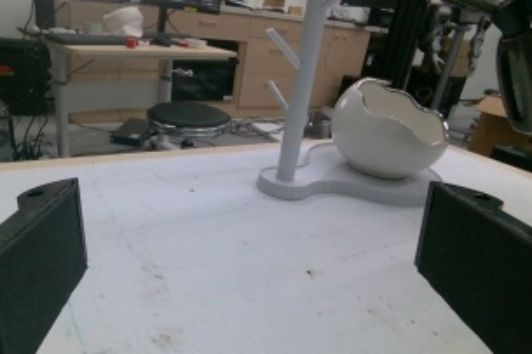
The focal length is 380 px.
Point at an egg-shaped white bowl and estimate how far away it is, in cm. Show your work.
Location: (391, 136)
Opposite edges: (335, 106), (434, 160)
Size in pixels = √((434 − 335)² + (160 − 106)²) = 113 px
Actual size ≈ 12.6 cm
Distance from the camera = focal length × actual size / size in pixels = 380 × 12.6 / 113 = 42.4 cm
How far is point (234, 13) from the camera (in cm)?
287.5
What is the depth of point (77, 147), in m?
2.095
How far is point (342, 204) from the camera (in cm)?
41.8
